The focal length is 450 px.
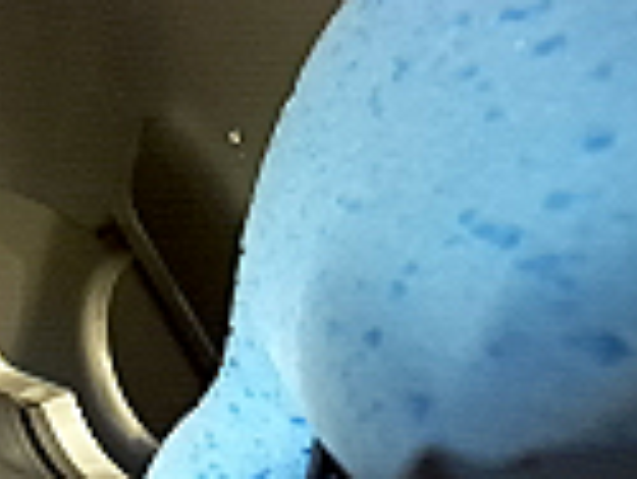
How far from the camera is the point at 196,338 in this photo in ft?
0.68

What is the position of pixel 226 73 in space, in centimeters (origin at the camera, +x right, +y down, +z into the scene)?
(-4.6, -8.3, 22.1)

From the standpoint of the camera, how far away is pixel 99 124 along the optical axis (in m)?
0.27

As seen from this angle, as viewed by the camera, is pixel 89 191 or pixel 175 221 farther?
pixel 89 191

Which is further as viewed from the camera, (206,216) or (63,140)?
(63,140)

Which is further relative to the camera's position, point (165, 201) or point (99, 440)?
point (165, 201)

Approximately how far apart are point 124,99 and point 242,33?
0.276 feet

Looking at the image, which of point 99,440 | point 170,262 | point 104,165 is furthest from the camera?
point 104,165

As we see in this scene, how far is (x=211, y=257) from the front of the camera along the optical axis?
0.22 m

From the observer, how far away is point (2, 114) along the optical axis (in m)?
0.29

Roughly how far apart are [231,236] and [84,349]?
8.8 centimetres

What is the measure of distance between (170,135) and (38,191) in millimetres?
138

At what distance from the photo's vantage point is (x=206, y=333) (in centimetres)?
20.8

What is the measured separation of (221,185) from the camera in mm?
223

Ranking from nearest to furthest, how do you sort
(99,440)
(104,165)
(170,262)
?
1. (99,440)
2. (170,262)
3. (104,165)

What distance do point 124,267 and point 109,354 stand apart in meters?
0.04

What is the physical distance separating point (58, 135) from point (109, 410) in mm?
199

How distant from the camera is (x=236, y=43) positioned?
0.22 m

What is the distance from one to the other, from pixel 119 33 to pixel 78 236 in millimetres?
127

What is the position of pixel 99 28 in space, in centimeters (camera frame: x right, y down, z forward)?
(-12.5, -12.1, 24.7)

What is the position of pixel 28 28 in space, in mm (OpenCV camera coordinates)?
(-190, -138, 280)

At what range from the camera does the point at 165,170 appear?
214mm

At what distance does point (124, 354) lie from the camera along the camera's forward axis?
6.96 inches
